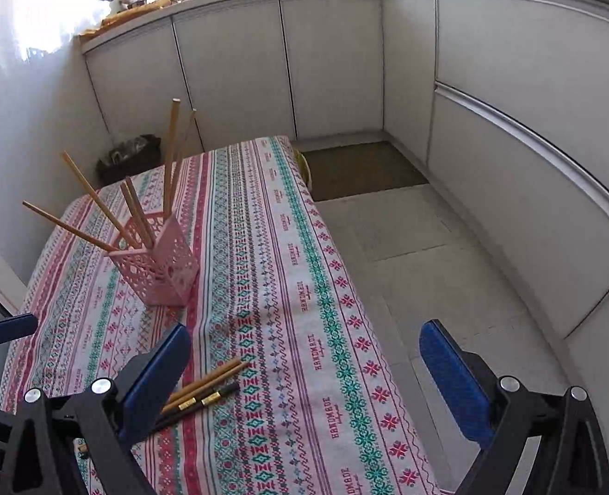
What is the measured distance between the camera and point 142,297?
1.062ft

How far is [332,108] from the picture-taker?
1105 millimetres

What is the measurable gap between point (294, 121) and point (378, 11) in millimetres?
607

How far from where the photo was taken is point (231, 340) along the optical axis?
0.294m

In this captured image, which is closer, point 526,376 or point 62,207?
point 526,376

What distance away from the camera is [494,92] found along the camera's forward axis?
1.595 ft

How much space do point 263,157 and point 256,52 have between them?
0.633m

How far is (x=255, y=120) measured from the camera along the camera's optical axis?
1.084m

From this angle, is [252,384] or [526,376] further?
[526,376]

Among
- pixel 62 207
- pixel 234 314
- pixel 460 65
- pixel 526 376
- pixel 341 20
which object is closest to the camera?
pixel 234 314

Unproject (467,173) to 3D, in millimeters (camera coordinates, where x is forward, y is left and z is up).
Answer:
(706, -469, 213)

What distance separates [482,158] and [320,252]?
565 mm

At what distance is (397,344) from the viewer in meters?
0.587

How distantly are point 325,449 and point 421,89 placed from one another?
100.1cm

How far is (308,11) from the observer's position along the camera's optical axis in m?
0.796

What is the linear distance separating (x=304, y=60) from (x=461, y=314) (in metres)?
1.025

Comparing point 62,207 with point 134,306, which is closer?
point 134,306

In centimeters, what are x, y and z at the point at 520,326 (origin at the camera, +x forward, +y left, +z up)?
(55.2, -54.8, -20.1)

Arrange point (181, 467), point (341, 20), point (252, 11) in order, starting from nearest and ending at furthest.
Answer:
1. point (181, 467)
2. point (252, 11)
3. point (341, 20)

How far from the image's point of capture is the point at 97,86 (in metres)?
0.793

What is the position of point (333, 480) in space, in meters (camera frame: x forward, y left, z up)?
(0.179, -0.024, -0.194)

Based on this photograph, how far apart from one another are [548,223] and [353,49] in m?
0.941

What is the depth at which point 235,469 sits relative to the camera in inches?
7.52
